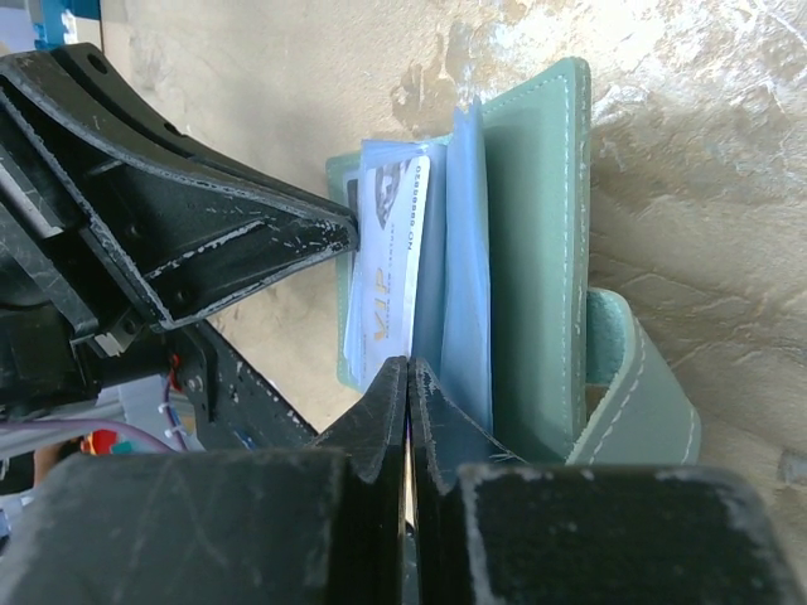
The camera sees the card holder seen at (561, 339) at a depth of 113 millimetres.
With respect to the gripper tips, the lateral displacement of the card holder seen at (561, 339) is 35 millimetres right.
